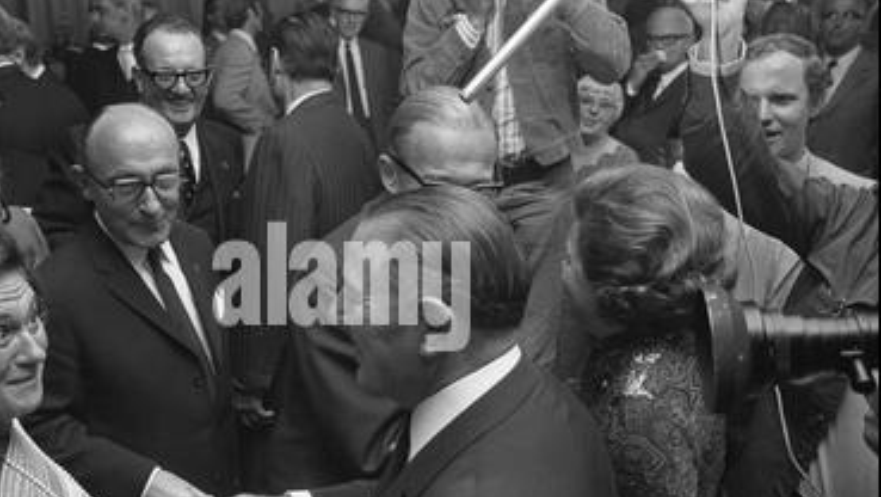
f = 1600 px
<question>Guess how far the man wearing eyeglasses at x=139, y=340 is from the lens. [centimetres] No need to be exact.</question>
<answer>308 centimetres.</answer>
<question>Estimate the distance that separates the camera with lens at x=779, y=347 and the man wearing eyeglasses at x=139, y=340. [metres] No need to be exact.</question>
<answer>1.23 metres.</answer>
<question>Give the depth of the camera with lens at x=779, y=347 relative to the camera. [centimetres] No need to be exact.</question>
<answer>246 centimetres.</answer>
